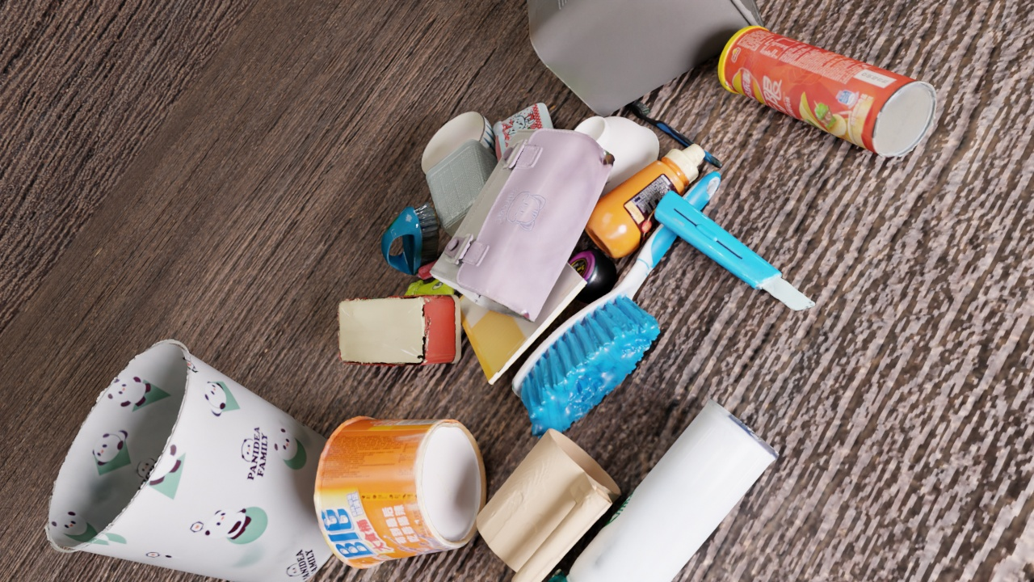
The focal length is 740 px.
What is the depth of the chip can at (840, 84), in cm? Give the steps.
Opposite edges: (719, 56), (929, 126)
True size across the view ~ 21.3 cm
Apparent size = sqrt((929 - 719)**2 + (126 - 56)**2) = 221 px
Distance from the camera = focal length * true size / apparent size = 740 * 21.3 / 221 = 71.3 cm
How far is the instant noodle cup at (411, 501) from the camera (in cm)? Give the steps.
Opposite edges: (314, 494), (487, 494)
True size across the view ~ 17.0 cm
Apparent size = 487 - 314 = 173 px
Distance from the camera = focal length * true size / apparent size = 740 * 17.0 / 173 = 72.7 cm
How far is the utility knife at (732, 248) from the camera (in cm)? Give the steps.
Opposite edges: (659, 202), (804, 309)
True size across the view ~ 16.8 cm
Apparent size = sqrt((804 - 659)**2 + (309 - 202)**2) = 180 px
Distance from the camera = focal length * true size / apparent size = 740 * 16.8 / 180 = 69.1 cm
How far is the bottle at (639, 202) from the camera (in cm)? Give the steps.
Opposite edges: (696, 144), (605, 252)
True size across the view ~ 15.1 cm
Apparent size = sqrt((696 - 605)**2 + (252 - 144)**2) = 141 px
Distance from the camera = focal length * true size / apparent size = 740 * 15.1 / 141 = 79.2 cm
